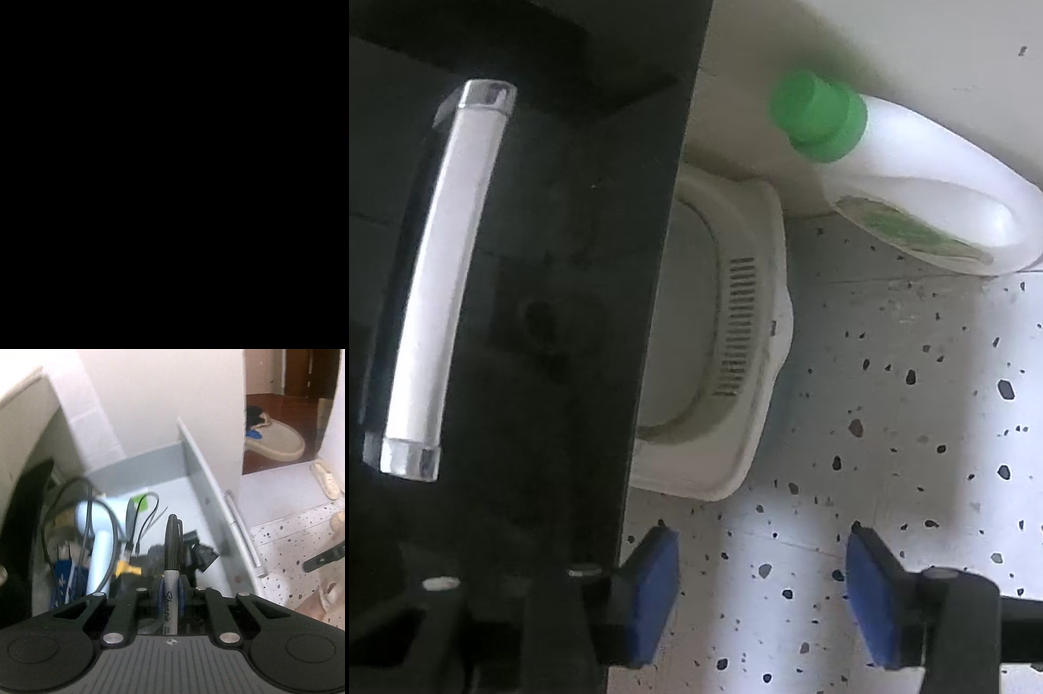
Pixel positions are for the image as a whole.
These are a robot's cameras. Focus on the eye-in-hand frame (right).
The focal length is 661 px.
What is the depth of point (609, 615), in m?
0.086
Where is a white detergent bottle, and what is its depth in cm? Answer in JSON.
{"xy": [916, 189], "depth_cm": 47.5}
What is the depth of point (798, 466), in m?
0.724
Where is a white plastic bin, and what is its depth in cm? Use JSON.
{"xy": [717, 330], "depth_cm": 64.4}
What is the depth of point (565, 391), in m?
0.276
